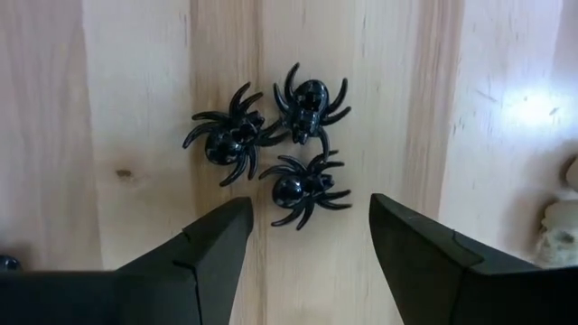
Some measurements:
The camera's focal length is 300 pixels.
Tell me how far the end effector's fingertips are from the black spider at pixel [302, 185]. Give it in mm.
~12 millimetres

